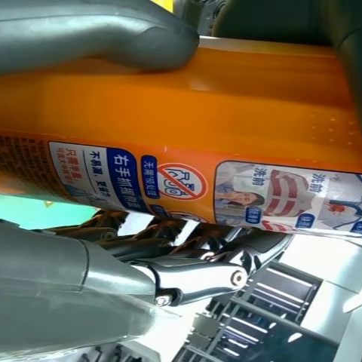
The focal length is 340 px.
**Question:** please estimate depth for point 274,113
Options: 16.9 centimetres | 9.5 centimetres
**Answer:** 9.5 centimetres

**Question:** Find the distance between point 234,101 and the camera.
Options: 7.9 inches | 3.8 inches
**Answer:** 3.8 inches

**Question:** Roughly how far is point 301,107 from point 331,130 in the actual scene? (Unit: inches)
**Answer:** 0.4 inches

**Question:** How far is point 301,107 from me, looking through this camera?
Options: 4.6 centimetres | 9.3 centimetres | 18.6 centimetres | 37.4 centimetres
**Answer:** 9.3 centimetres

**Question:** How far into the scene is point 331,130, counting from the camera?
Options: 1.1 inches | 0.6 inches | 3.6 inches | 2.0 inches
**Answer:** 3.6 inches

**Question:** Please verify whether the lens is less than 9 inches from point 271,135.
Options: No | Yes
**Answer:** Yes

